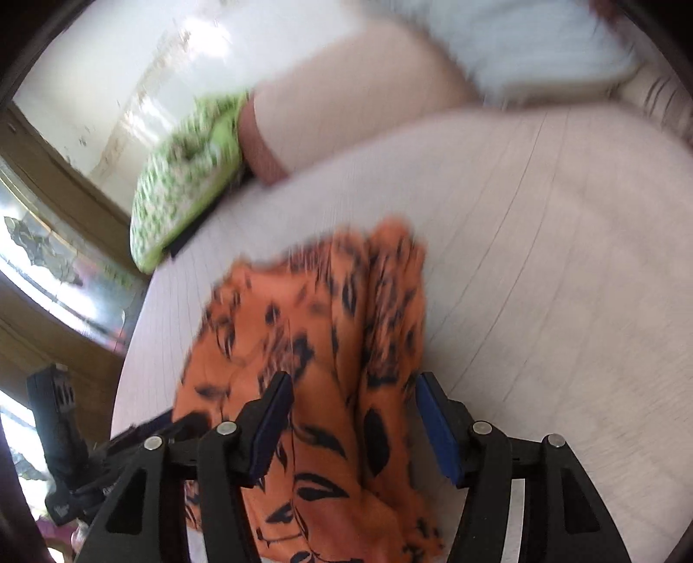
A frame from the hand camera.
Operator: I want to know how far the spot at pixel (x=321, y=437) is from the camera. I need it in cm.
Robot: 11.3 cm
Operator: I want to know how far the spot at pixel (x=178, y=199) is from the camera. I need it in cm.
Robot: 44.1 cm
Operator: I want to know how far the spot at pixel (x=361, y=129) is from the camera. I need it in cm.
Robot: 40.9 cm
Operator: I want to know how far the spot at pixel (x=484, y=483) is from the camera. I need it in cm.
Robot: 5.1 cm
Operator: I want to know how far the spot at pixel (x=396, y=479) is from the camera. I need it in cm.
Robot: 10.5 cm
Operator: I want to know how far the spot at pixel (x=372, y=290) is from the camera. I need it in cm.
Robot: 16.7 cm
